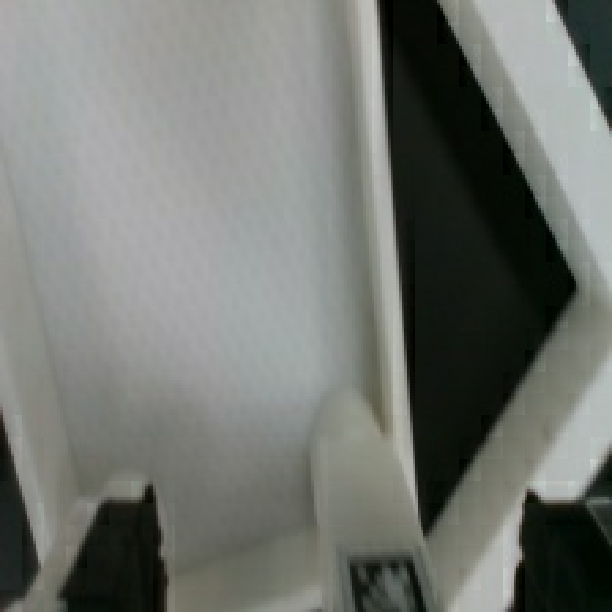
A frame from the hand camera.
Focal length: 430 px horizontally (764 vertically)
the spot at pixel (334, 118) z-depth (cm) = 18
the spot at pixel (446, 148) z distance from camera (cm) = 19
distance from the spot at pixel (536, 301) to the spot at pixel (413, 454) (cm) = 7
the spot at pixel (326, 88) camera depth (cm) = 18
